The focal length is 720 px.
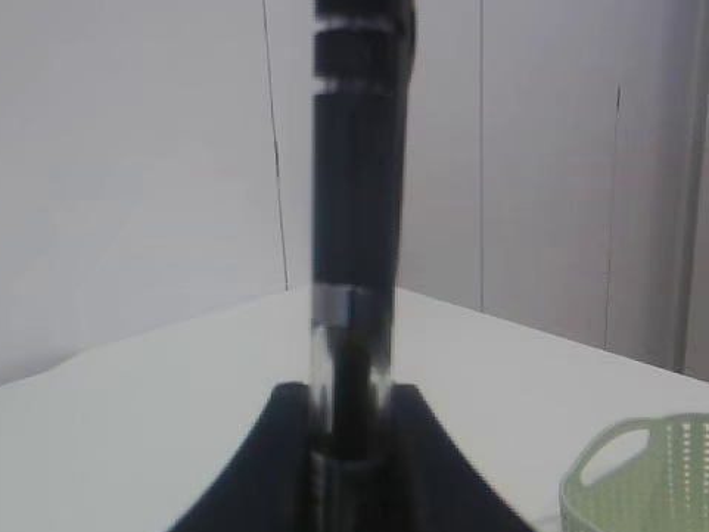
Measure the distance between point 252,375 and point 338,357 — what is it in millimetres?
666

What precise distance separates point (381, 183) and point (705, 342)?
1775 millimetres

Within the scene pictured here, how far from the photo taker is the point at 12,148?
0.725 m

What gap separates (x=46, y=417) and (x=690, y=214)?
1404 millimetres

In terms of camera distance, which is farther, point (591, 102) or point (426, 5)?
point (591, 102)

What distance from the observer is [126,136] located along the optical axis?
797 mm

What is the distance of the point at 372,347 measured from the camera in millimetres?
89

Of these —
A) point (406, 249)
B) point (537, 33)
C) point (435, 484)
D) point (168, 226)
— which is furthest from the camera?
point (537, 33)

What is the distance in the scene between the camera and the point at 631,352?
1.610 m

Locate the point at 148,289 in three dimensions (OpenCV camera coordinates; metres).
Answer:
(-0.245, 0.028, 0.854)

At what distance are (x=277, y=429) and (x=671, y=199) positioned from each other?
5.369ft

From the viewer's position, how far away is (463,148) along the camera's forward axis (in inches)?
44.60

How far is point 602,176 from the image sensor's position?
1.386 metres

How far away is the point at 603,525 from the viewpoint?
413 mm

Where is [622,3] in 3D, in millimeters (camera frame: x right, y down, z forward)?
(481, -472, 1314)

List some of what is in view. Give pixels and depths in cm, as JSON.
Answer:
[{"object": "dark pen", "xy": [357, 273], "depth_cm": 8.7}]

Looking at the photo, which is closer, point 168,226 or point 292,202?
point 168,226

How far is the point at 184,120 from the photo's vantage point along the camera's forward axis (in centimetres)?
83.6
